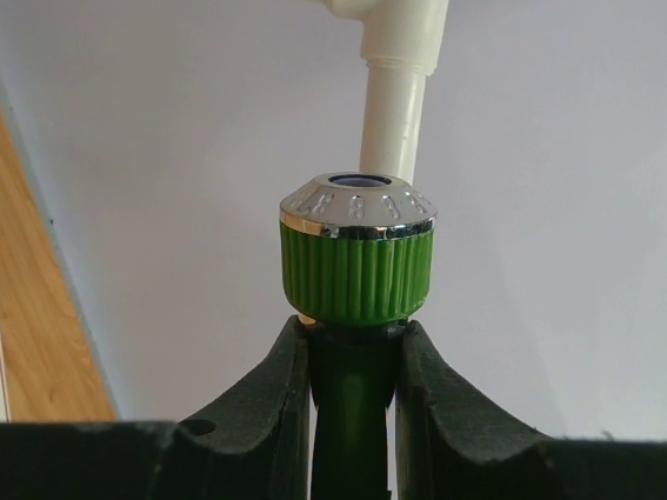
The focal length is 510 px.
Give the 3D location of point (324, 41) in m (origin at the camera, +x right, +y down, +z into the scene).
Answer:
(-0.008, -0.194, 0.480)

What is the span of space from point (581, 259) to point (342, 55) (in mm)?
363

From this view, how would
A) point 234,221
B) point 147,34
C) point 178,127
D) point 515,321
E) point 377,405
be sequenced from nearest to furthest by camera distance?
point 377,405
point 147,34
point 178,127
point 234,221
point 515,321

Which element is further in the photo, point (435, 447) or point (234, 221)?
point (234, 221)

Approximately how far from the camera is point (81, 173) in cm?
59.9

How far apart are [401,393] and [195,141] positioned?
492mm

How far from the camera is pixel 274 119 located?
531 mm

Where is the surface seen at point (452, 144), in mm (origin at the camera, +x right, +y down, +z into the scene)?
(124, -110, 525)

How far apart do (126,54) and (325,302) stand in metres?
0.487

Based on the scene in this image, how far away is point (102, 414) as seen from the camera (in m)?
0.791

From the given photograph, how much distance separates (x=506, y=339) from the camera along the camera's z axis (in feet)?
2.226

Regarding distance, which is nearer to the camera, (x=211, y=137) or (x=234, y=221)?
(x=211, y=137)

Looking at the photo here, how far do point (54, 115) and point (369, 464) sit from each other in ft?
1.871

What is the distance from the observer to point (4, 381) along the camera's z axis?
1.797ft

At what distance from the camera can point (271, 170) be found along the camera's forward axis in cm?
56.7

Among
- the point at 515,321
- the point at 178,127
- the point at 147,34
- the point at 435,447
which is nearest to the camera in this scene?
the point at 435,447

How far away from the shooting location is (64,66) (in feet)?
1.721

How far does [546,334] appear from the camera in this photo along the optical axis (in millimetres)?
667

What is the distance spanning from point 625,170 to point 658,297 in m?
0.196

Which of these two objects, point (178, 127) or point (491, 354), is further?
point (491, 354)

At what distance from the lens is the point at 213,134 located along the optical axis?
55.0cm

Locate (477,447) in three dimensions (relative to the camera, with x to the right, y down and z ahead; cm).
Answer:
(1.7, 2.4, 6.0)

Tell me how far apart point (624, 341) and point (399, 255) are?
2.221 feet
